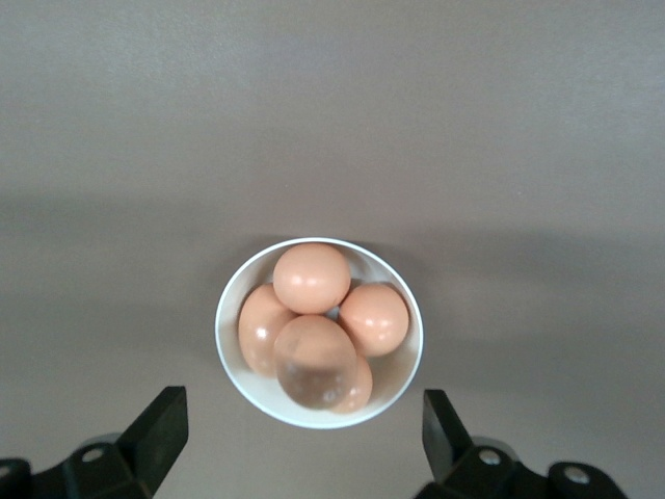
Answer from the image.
[request] How is the orange-brown egg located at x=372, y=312 positioned relative to the gripper's fingertips? Answer with x, y, z in inches, where the camera axes are x right, y up, z backward.
[reply] (1.2, 1.0, -2.4)
